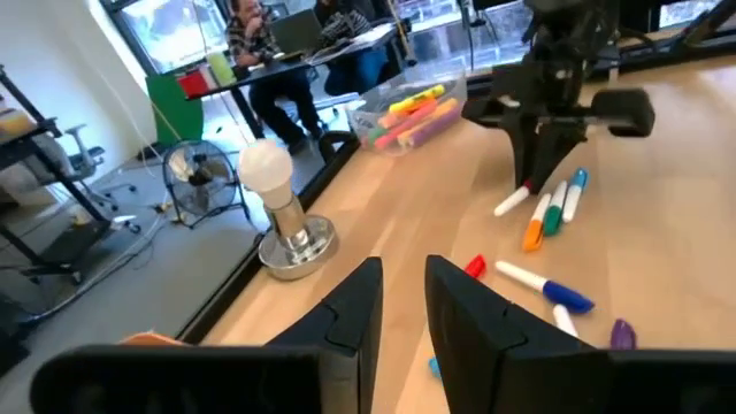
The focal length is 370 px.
[request] Quick sanity check: the spot at <176, 204> more than 1.7 meters out from the camera? Answer yes or no.
[reply] Yes
[request] Pick the nearer of the spot at <144, 189> and the spot at <680, 181>.
[reply] I'd say the spot at <680, 181>.
[request] How far back from the lens is the spot at <641, 285>? Give it in meters. No need to be exact.
[reply] Looks like 0.3 meters.
[request] Depth reading at the spot at <240, 208>? Give it in meters. No need to be exact.
[reply] Roughly 2.7 meters from the viewpoint.
[request] Which is nearer to us in this shot, the spot at <64, 107> or the spot at <602, 343>?
[reply] The spot at <602, 343> sits closer.
[request] Not the pixel distance, the real one: how far is the spot at <641, 285> from the spot at <176, 204>? Give it in meters. No need to be exact.
[reply] Roughly 2.9 meters in a straight line.
